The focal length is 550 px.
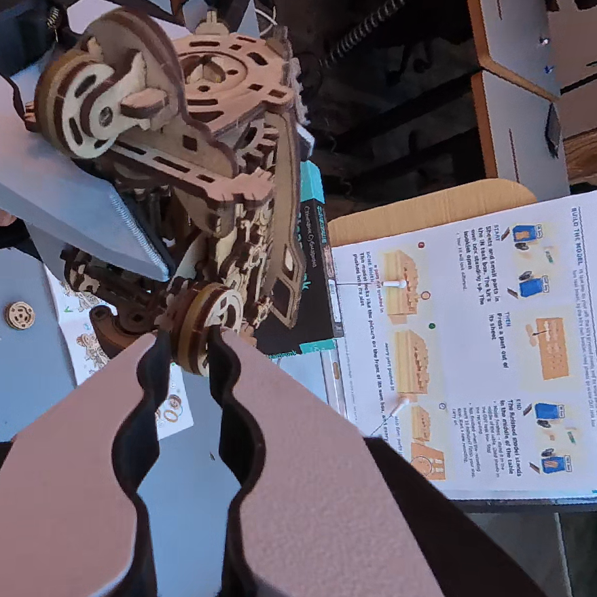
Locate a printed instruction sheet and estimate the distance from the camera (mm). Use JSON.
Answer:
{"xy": [568, 335], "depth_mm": 587}

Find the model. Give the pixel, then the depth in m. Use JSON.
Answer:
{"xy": [214, 123], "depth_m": 0.138}

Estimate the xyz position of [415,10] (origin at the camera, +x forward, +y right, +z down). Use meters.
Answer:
(1.981, 0.326, -0.867)

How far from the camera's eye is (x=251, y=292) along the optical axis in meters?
0.18

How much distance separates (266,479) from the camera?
84 mm

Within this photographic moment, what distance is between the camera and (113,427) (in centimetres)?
9.1

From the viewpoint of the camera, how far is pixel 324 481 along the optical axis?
0.09 metres

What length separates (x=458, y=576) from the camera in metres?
0.07

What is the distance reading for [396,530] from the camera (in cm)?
7.8

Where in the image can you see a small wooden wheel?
[204,312]

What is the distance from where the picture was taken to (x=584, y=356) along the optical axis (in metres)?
0.58

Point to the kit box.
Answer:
[310,265]

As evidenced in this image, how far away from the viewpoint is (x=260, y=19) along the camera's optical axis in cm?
227.2
